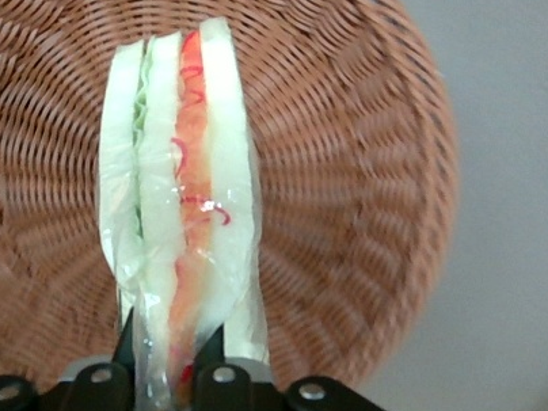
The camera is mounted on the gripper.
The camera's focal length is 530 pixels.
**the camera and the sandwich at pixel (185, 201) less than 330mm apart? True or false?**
True

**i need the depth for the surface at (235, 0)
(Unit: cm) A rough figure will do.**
28cm

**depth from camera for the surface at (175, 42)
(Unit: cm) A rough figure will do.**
17cm

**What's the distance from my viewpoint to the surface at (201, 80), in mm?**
159mm

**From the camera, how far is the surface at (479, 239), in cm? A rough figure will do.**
34cm

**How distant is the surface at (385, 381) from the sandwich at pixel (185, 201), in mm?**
259mm

